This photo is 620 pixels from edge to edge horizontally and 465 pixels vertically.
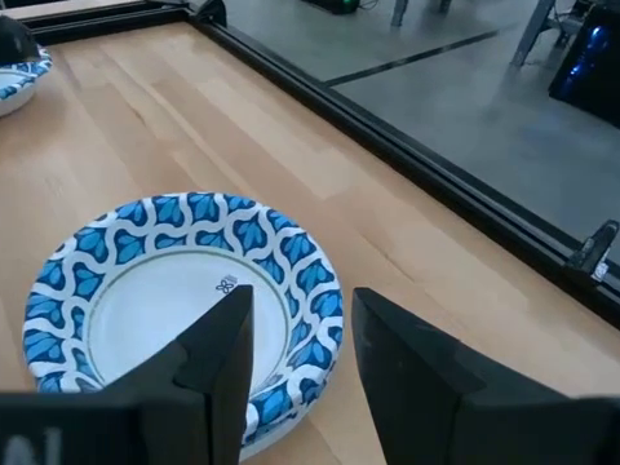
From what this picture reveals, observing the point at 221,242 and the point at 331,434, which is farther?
the point at 221,242

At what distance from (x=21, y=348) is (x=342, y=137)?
14.96 inches

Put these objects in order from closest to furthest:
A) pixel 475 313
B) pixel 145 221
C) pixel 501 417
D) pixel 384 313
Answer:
pixel 501 417 → pixel 384 313 → pixel 145 221 → pixel 475 313

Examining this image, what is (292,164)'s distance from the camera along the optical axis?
449 mm

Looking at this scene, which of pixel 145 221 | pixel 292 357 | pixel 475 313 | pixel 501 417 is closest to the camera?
pixel 501 417

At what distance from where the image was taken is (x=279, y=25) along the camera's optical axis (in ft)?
9.769

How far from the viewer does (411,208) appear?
41.8cm

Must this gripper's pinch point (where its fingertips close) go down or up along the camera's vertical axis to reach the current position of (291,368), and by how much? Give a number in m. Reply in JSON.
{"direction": "down", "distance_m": 0.060}

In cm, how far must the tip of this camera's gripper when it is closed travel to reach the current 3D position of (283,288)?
18.7

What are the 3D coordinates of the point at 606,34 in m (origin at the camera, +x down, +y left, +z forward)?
(-1.004, -1.491, 2.262)

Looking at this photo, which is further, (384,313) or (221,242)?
(221,242)

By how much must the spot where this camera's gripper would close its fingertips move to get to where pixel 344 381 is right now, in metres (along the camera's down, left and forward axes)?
(0.082, -0.023, 0.174)

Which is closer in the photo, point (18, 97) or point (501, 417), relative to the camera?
point (501, 417)

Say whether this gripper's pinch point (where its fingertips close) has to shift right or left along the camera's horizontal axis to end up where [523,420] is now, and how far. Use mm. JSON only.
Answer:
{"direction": "right", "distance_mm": 25}

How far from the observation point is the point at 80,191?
0.384 metres

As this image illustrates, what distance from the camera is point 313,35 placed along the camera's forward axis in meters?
2.894

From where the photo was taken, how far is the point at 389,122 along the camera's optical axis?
2193mm

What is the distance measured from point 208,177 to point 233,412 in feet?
1.211

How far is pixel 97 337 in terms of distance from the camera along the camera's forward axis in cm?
25.5

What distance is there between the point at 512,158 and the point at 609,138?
2.066 feet

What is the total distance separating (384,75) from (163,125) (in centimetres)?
232.1

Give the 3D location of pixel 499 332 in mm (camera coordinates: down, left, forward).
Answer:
(75, -140, 327)

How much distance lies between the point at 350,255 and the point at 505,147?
6.676 ft

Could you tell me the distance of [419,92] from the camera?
2457 millimetres

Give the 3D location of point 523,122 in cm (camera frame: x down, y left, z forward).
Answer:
(-58.7, -112.7, 233.2)

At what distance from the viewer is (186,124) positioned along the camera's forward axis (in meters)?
0.483

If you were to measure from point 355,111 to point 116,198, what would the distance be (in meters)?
0.291
